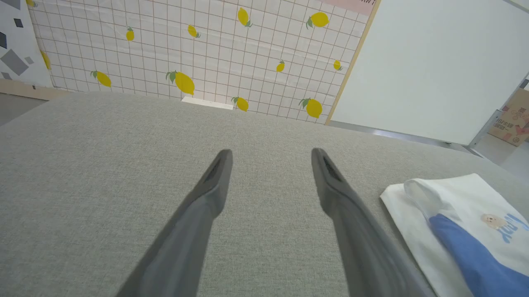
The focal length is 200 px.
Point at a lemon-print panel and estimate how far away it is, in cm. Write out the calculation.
Pixel: (206, 54)
Edges: (47, 55), (350, 62)
Apparent size = √((350 - 47)² + (62 - 55)²) = 303 px
True size ≈ 124.8 cm
Depth = focal length · true size / apparent size = 200 · 124.8 / 303 = 82.4 cm
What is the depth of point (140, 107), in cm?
35.9
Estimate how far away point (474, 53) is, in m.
0.975
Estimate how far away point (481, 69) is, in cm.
102.2
